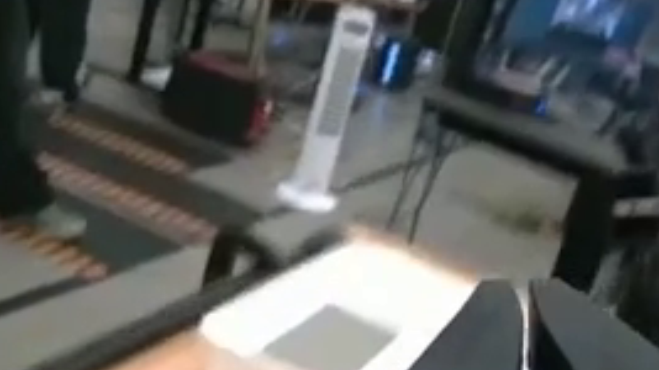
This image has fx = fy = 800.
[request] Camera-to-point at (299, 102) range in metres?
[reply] It's 4.43 meters away.
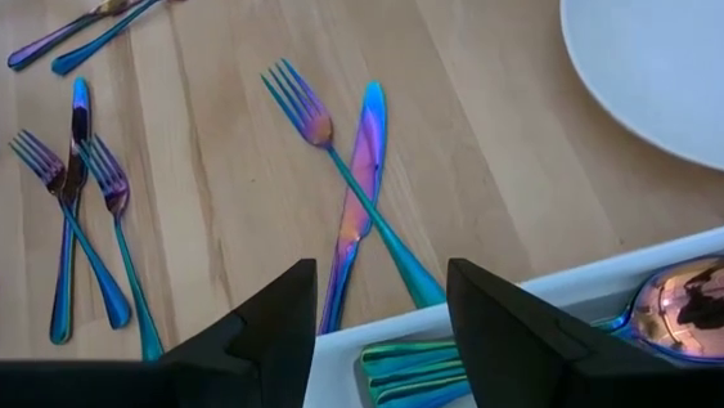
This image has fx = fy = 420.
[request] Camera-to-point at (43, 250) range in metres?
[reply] It's 0.34 meters away.
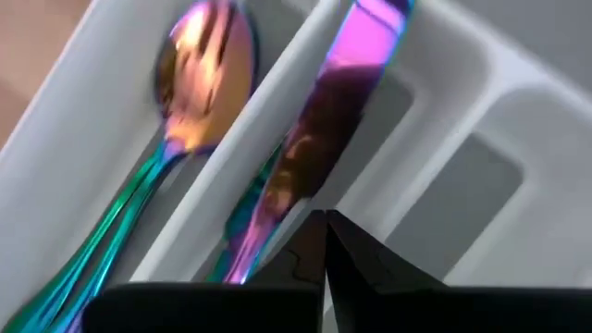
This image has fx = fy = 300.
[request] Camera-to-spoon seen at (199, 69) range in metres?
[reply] It's 0.12 meters away.
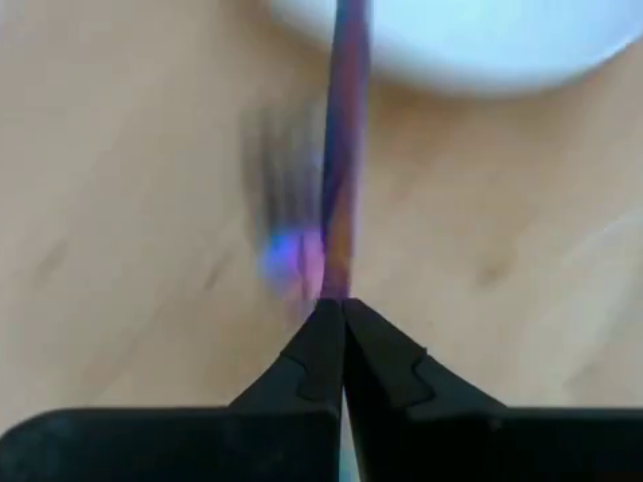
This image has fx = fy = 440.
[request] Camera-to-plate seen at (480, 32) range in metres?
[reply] It's 0.16 meters away.
